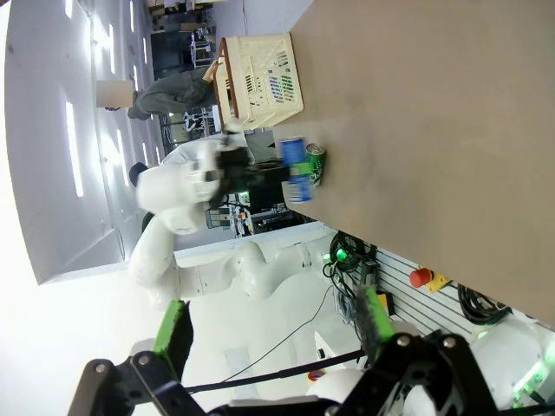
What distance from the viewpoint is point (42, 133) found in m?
2.03

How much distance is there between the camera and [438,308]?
0.67 m

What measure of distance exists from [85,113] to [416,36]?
3572mm

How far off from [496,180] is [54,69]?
3325 mm

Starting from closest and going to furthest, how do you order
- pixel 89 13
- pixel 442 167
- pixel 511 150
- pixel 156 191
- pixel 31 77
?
pixel 511 150 → pixel 442 167 → pixel 156 191 → pixel 31 77 → pixel 89 13

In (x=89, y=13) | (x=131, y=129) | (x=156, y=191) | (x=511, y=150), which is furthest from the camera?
(x=131, y=129)

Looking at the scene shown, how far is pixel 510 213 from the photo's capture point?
0.32 m

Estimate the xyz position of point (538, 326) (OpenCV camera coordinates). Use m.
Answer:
(0.427, 0.183, 0.363)

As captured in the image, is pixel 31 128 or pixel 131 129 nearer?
pixel 31 128

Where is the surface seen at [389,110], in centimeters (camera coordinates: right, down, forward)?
(19.8, -18.5, 51.4)

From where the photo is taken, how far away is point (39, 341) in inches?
64.43

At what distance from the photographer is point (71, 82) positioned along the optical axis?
260.0cm

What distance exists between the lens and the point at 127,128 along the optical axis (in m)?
4.45

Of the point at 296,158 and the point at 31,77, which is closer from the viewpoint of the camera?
the point at 296,158

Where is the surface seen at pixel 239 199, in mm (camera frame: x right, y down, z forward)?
(-327, -128, 2678)

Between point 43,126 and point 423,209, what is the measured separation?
281.6 cm

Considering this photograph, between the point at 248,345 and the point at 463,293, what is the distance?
1.55 m

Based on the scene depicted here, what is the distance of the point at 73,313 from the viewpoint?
65.56 inches

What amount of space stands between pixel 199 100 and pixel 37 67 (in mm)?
1622

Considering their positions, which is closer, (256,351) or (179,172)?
(179,172)

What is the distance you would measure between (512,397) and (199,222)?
26.45 inches

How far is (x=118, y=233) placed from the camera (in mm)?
3472

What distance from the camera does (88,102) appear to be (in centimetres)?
304.5
